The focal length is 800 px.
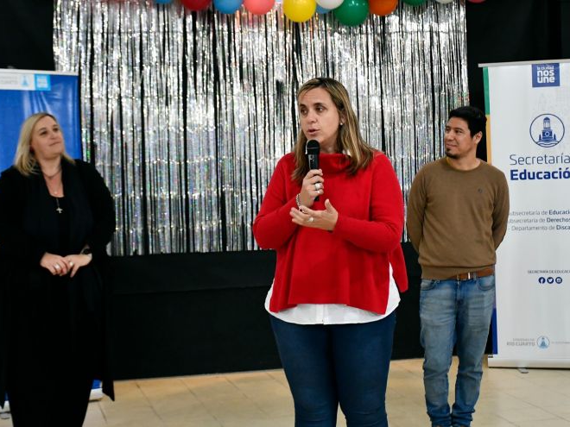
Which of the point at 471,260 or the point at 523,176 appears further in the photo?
the point at 523,176

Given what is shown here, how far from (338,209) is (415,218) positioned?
1.62 m

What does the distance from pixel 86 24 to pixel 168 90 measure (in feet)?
2.31

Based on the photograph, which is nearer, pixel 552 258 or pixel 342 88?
pixel 342 88

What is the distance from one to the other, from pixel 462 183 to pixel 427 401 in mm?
1067

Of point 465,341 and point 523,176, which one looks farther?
point 523,176

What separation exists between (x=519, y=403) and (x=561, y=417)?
0.34m

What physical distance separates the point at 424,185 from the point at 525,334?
2.12m

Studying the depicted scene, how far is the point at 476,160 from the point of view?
155 inches

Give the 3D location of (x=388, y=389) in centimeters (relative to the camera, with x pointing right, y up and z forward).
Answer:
(66, -113, 511)

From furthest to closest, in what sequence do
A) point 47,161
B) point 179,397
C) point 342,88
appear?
1. point 179,397
2. point 47,161
3. point 342,88

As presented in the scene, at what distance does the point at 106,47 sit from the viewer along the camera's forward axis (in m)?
5.49

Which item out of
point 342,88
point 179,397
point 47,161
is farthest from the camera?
point 179,397

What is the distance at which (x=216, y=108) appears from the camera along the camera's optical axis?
571 centimetres

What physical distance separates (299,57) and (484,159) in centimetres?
165

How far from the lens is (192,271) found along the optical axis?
222 inches

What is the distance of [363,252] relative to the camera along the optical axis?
238cm

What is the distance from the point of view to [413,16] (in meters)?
6.03

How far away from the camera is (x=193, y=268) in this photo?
5.65 m

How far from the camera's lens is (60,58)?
5.39 metres

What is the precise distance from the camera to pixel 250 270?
18.8ft

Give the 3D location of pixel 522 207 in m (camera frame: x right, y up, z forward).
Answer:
(1.64, 0.04, 5.47)

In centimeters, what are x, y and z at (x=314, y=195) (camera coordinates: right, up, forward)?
(8, 5, 223)
